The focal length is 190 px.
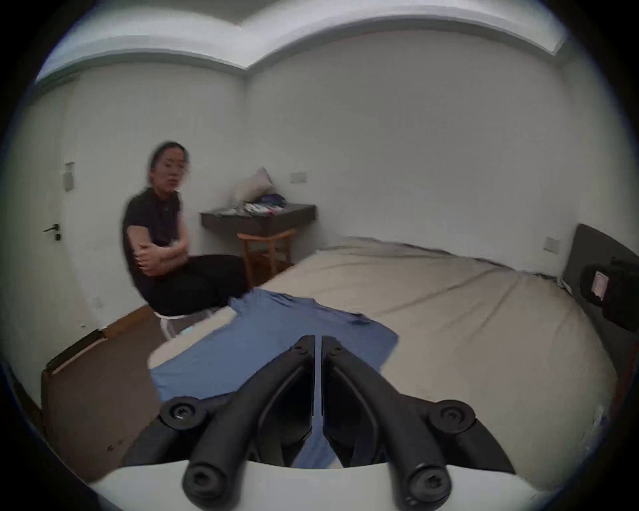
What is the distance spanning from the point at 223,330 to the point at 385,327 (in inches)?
20.85

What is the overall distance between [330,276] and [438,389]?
25.01 inches

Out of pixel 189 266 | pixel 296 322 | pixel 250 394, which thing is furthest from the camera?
pixel 189 266

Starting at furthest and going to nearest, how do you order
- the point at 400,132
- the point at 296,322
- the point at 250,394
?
the point at 400,132, the point at 296,322, the point at 250,394

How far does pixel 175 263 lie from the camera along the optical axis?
71.2 centimetres

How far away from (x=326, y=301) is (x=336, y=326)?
0.461 feet

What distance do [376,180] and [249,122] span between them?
147.3 centimetres

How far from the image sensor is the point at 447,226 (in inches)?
43.63

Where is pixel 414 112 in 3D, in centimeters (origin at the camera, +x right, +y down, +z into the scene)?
(63.8, -97.5, 93.0)

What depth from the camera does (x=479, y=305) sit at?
0.580 m

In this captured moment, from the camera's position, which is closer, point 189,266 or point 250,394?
point 250,394

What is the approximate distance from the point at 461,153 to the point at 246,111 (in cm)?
203.7

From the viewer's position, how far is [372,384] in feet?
0.202

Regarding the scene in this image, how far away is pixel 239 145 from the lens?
166.1cm

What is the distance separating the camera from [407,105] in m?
0.929

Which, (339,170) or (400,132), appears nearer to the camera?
(400,132)

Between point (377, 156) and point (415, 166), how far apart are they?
0.274m

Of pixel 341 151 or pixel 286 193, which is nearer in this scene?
pixel 341 151

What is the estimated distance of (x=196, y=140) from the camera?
1.291 meters

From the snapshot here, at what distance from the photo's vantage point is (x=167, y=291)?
0.630 m

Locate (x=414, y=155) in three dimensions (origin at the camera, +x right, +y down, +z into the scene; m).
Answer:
(0.635, -0.677, 1.058)

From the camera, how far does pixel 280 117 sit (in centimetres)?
141.9

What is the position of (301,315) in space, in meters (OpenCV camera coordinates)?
(-0.064, 0.203, 0.626)
